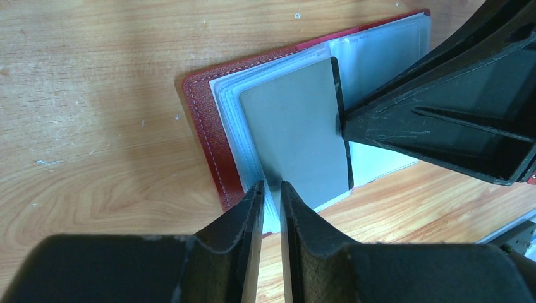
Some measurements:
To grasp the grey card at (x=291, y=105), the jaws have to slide right.
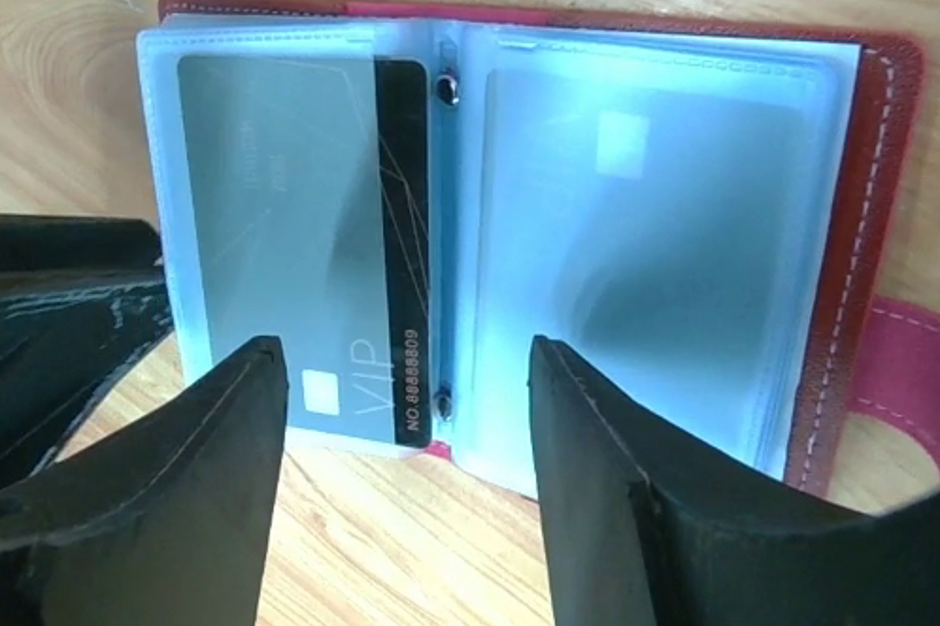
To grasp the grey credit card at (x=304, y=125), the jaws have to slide left.
